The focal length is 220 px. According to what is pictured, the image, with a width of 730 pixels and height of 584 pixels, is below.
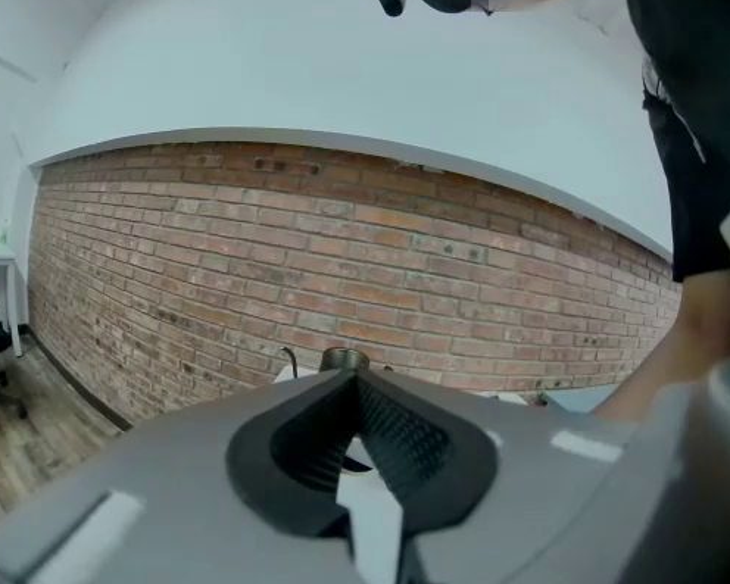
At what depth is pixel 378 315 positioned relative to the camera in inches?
25.91

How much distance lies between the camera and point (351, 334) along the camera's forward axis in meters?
0.664

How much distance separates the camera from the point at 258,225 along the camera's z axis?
2.055ft

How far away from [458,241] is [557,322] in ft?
1.620

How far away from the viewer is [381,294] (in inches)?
25.65

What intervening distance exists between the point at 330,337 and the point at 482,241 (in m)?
0.549

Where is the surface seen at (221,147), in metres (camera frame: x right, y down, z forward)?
(-0.500, -0.490, 0.590)

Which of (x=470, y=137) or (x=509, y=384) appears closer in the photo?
(x=470, y=137)

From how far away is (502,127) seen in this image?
459mm

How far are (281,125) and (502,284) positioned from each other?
79.5cm

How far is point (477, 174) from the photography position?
0.545m

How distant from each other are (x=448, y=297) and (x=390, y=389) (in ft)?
2.011

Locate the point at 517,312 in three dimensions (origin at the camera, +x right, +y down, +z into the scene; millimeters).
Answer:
(501, 78, 663)

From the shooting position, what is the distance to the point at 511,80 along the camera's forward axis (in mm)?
436

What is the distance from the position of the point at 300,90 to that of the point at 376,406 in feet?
2.321

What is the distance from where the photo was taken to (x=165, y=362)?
2.219 ft

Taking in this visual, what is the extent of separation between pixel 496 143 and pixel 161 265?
1.155 metres

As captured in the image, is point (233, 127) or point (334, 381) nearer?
point (334, 381)

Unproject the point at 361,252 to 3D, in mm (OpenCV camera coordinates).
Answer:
(-11, -115, 638)

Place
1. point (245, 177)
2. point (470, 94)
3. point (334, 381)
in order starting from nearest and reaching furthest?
point (334, 381) → point (470, 94) → point (245, 177)

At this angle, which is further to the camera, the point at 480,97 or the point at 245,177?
the point at 245,177

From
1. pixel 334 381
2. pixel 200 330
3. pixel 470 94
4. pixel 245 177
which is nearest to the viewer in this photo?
pixel 334 381

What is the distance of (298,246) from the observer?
635 mm
